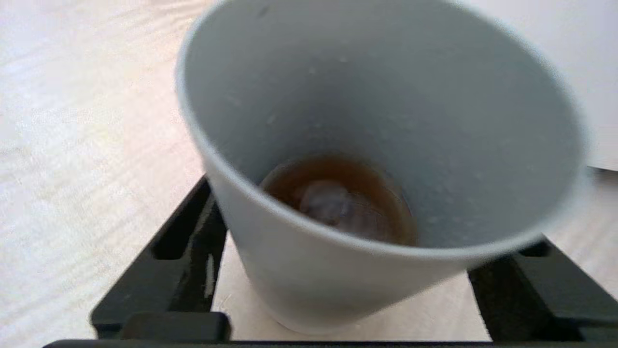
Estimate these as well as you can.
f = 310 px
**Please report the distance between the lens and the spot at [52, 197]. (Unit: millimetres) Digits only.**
158

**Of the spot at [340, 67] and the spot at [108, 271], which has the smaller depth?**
spot at [340, 67]

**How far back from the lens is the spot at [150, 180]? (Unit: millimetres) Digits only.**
171

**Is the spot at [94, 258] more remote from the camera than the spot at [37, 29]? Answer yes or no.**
No.

